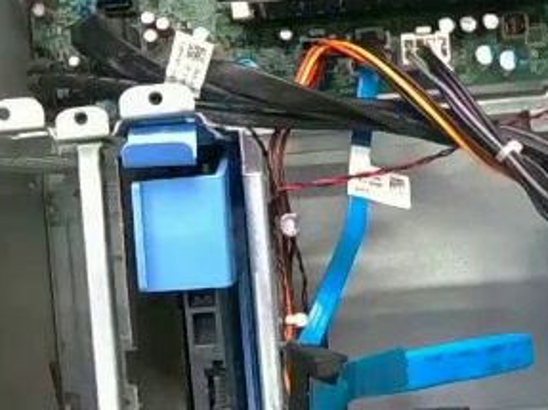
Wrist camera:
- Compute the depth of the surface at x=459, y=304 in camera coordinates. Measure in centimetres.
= 33.0
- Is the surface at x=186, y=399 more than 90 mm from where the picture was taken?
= Yes.
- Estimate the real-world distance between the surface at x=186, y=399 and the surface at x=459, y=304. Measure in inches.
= 7.1
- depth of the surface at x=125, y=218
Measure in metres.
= 0.180
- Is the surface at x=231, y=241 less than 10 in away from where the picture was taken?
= Yes.
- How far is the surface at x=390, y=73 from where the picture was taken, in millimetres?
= 264
